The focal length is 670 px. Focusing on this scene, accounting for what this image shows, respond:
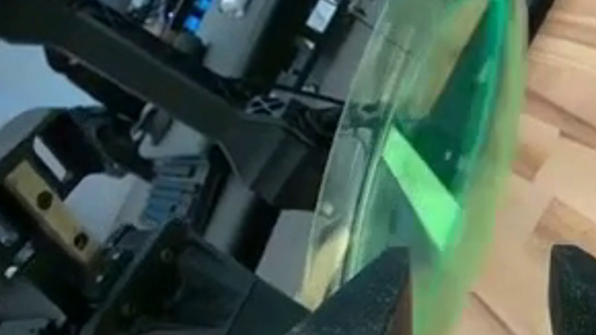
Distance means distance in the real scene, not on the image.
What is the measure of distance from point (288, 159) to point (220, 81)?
0.276 ft

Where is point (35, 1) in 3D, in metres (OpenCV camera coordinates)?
(-0.183, -0.120, 0.516)

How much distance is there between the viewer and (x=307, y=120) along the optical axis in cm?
54.5

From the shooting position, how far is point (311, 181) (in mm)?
545

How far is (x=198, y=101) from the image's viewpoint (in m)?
0.541

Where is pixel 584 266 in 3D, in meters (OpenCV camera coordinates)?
(0.041, 0.014, 0.090)

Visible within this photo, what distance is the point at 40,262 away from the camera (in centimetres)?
24.2

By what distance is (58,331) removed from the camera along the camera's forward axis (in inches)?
10.24

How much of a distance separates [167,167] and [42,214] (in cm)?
95.2

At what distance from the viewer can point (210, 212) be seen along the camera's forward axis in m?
1.007

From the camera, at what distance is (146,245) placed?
260 mm

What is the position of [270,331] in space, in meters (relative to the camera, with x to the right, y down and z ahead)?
(-0.008, 0.056, 0.234)

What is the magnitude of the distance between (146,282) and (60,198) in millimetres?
41

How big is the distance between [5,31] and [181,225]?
0.332 meters

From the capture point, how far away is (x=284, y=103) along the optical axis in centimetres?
55.3

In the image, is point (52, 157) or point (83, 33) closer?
point (52, 157)

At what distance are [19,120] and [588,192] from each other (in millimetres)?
339

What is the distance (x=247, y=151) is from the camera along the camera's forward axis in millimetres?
548

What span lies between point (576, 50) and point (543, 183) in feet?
0.378
